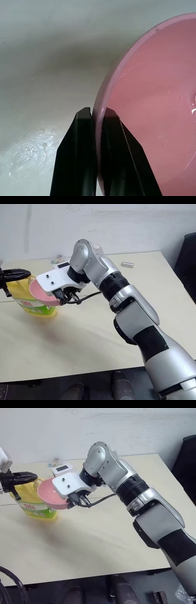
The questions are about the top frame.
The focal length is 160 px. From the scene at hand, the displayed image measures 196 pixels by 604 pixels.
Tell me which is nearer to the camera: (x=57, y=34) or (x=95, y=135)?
(x=95, y=135)

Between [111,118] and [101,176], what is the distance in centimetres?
2.7

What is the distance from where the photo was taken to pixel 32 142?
221 mm

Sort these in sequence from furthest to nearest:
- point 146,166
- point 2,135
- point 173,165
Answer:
point 2,135 > point 173,165 > point 146,166

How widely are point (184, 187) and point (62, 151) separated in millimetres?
134

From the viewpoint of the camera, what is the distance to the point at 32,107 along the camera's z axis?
23.1 cm

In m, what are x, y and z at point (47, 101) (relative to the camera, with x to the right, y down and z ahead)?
(-0.077, 0.005, 0.241)

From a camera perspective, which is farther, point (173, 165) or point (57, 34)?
point (57, 34)

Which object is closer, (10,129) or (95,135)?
(95,135)

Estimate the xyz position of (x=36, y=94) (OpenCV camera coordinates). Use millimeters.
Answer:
(-92, -6, 236)

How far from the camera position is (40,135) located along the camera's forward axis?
227mm

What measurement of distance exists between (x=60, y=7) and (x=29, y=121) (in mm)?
192

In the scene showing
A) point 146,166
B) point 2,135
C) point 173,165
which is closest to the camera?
point 146,166

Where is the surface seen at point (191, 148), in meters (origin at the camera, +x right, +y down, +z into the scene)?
(0.088, 0.048, 0.157)

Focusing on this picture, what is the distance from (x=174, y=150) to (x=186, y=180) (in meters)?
0.028

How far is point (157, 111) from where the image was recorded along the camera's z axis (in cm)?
14.2

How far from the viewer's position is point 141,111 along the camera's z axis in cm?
13.6

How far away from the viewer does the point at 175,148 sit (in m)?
0.151

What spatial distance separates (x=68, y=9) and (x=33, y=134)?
212mm

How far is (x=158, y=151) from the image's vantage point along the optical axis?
145 millimetres

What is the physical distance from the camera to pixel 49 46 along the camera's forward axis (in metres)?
0.252

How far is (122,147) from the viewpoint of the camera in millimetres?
64

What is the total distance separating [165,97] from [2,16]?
9.78 inches
